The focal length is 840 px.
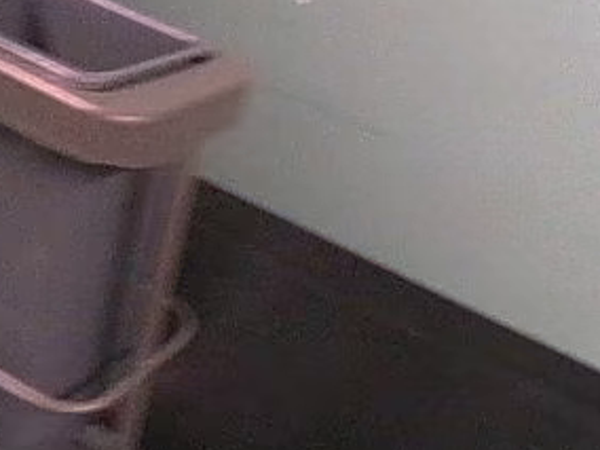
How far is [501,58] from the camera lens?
70.2 centimetres

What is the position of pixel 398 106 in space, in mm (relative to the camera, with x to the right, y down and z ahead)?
(89, -107, 756)

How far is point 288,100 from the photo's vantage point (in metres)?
0.798

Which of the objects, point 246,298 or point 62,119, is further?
point 246,298

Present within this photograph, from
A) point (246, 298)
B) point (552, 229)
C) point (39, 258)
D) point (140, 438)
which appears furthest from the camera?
point (552, 229)

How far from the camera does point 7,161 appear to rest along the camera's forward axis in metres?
0.190

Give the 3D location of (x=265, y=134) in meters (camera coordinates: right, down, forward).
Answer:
(-0.035, -0.090, 0.823)

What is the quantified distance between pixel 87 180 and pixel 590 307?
2.142ft

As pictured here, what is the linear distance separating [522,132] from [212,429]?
18.98 inches

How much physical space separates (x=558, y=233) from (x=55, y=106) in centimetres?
63.8

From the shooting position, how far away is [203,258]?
0.428 metres

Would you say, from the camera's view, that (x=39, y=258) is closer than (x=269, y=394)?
Yes

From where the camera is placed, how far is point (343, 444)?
0.336m

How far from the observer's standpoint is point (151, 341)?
0.218m

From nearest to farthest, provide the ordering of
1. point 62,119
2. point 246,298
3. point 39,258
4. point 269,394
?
point 62,119 → point 39,258 → point 269,394 → point 246,298

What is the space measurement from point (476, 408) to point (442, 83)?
40.8cm

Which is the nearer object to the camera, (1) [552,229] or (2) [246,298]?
(2) [246,298]

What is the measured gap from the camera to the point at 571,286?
2.475 feet

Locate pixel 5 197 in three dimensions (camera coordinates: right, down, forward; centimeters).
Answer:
(-7.0, -0.7, 19.5)

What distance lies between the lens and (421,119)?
2.465 feet

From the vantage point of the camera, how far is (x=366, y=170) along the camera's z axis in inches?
31.25

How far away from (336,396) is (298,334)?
0.137 ft

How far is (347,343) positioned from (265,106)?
0.452 meters
